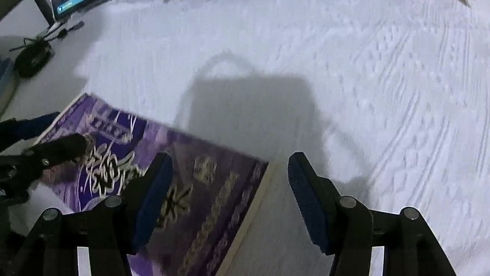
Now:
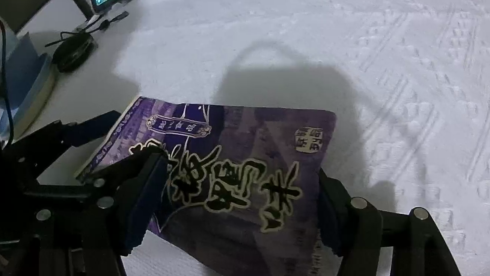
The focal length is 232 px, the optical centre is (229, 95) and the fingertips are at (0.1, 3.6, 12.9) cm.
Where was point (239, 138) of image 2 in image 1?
[150, 150]
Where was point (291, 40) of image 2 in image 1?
[207, 56]
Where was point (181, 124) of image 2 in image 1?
[111, 127]
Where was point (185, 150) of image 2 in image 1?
[108, 151]
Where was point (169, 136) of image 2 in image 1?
[100, 135]
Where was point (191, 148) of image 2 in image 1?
[113, 150]
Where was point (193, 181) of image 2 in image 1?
[109, 179]
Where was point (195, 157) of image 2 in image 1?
[114, 158]
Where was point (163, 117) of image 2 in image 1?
[99, 117]
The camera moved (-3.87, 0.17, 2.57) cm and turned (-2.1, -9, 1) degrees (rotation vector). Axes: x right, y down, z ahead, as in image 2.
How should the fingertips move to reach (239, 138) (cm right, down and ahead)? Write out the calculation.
In image 1: (150, 150)
Lens distortion: too large to triangulate
Depth ≈ 13.2 cm
Right of the camera = (x - centre x) · depth / focal length = (239 - 229) · 13.2 / 232 = 0.6 cm
Down from the camera = (y - centre y) · depth / focal length = (138 - 95) · 13.2 / 232 = 2.4 cm
Offset = (right, down, depth) - fingertips = (0.6, 2.4, 13.2) - (0.1, 3.6, 12.9) = (0.5, -1.2, 0.3) cm
Between the fingers? maybe
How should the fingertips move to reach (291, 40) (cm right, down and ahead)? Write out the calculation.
In image 1: (207, 56)
Lens distortion: small
Without the rotation = (207, 56) rotated by (2.1, 9, -1) degrees = (243, 47)
Disparity in x = 243 - 291 = -48 px
Pixels from centre = 243 - 229 = 14 px
Depth = (focal length · move right - pixels from centre · move ahead) / disparity = (232 · (-3.87) - 14 · 2.57) / (-48) = (-897.84 - 35.98) / (-48) = -933.82 / (-48) = 19.5 cm
Right of the camera ≈ 5.4 cm
Down from the camera ≈ -4.8 cm
Offset = (right, down, depth) - fingertips = (5.4, -4.8, 19.5) - (0.1, 3.6, 12.9) = (5.3, -8.4, 6.6) cm
Between the fingers? no
